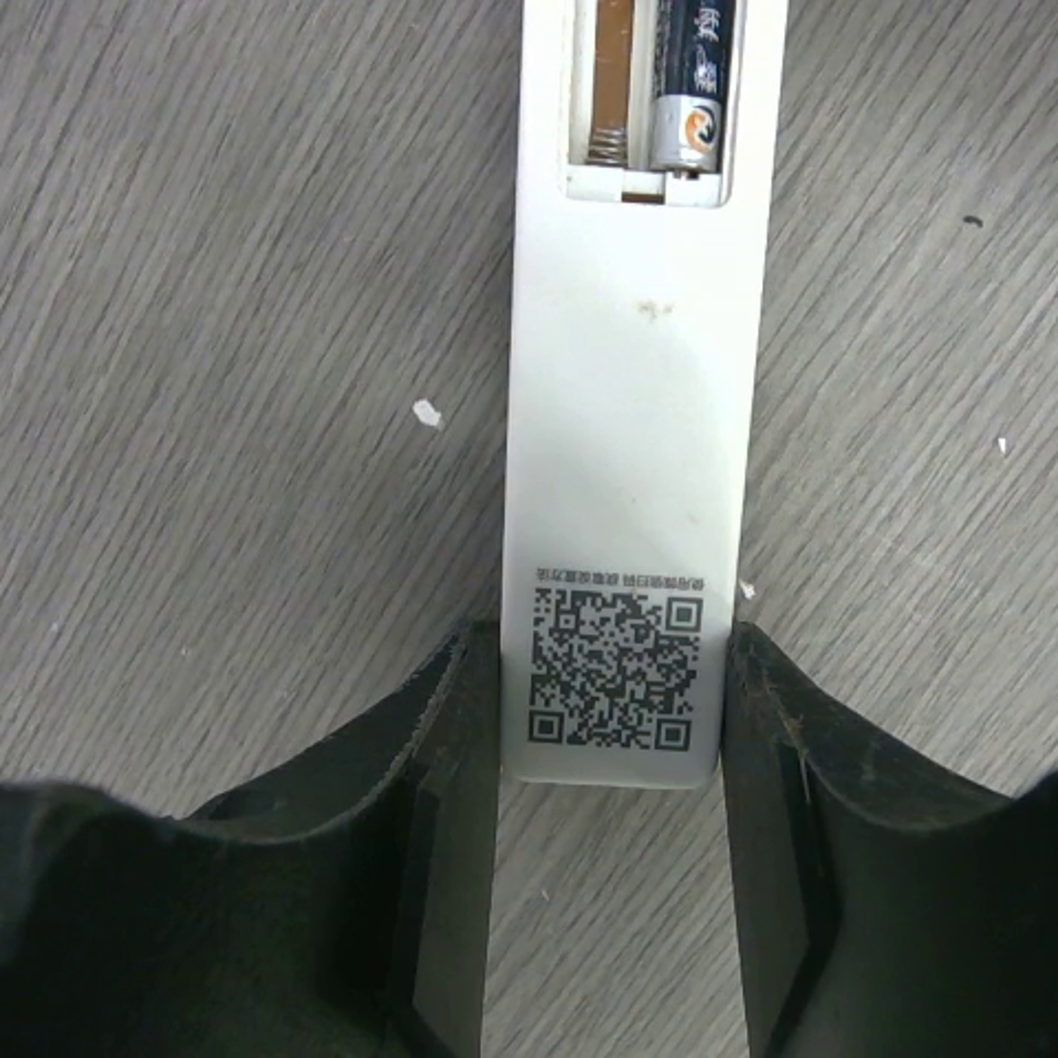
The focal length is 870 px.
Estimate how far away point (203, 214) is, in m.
0.137
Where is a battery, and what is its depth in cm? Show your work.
Pixel: (677, 109)
Edges: (656, 83), (728, 87)
Size in pixels = √((728 − 656)² + (87 − 83)²) = 72 px
Physical size ≈ 1.0 cm
Distance = focal length × physical size / size in pixels = 870 × 1.0 / 72 = 12.1 cm
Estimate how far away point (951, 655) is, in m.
0.153
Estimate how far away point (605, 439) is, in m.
0.125
